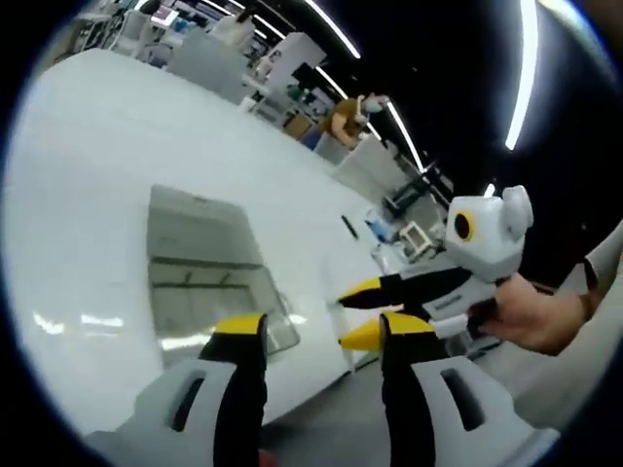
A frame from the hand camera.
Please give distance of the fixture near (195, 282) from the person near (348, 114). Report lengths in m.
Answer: 1.68
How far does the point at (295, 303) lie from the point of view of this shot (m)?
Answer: 0.33
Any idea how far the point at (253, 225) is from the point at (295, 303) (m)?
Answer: 0.17
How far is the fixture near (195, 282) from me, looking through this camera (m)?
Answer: 0.21
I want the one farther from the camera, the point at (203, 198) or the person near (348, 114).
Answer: person near (348, 114)
